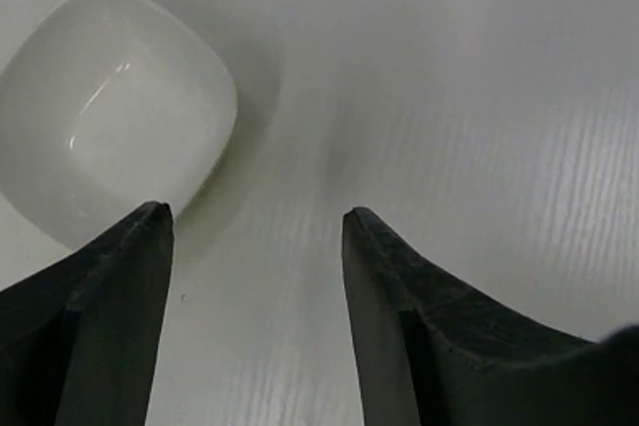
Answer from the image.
The span of the white square bowl located at column 106, row 115 from edge to edge is 11.1 cm.
Relative to the camera, the white square bowl located at column 106, row 115 sits at a depth of 30.7 cm.
